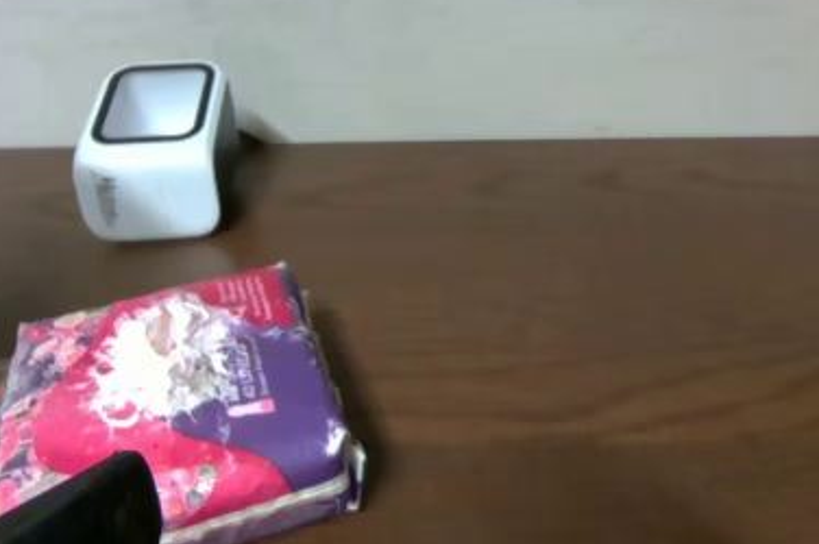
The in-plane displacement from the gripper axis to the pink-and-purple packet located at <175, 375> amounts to 12.5 cm left and 8.2 cm down.
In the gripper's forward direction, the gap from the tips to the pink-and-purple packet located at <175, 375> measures 15.2 cm.
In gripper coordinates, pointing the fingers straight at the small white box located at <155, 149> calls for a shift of 22.2 cm left and 5.4 cm down.
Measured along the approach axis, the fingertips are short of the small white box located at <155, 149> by 36.2 cm.
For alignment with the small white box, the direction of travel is left.
